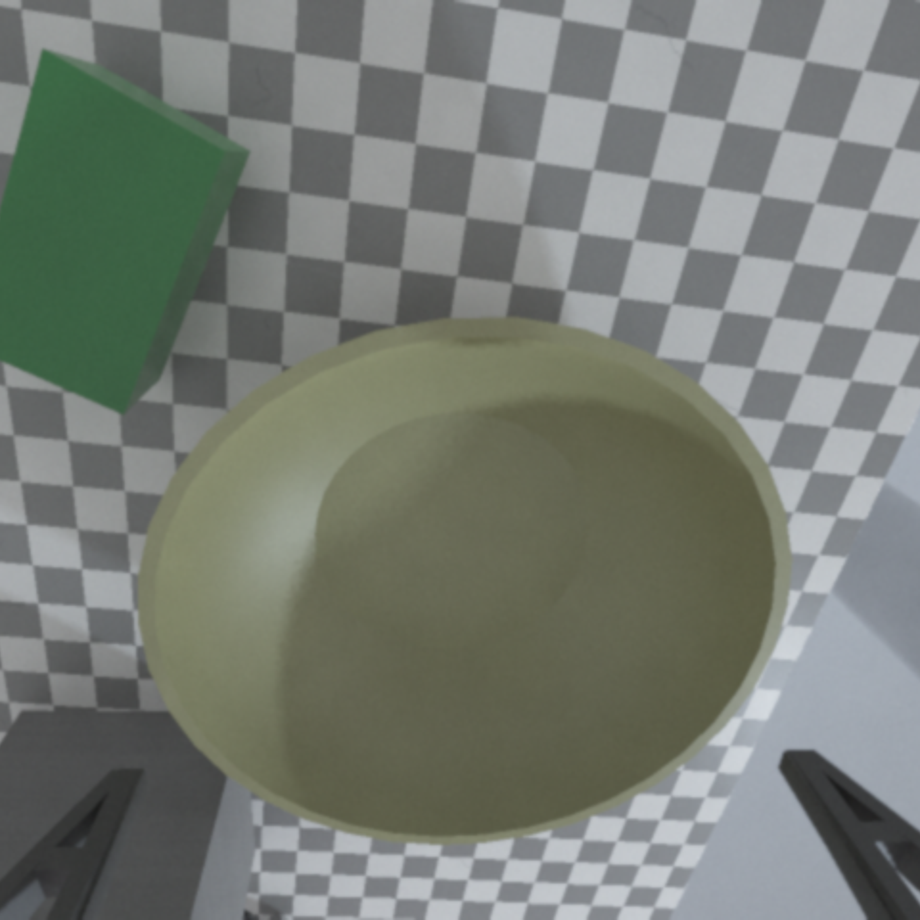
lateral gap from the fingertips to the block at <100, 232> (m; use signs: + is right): -0.059
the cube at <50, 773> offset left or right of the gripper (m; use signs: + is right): -0.098
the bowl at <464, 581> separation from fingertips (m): 0.053
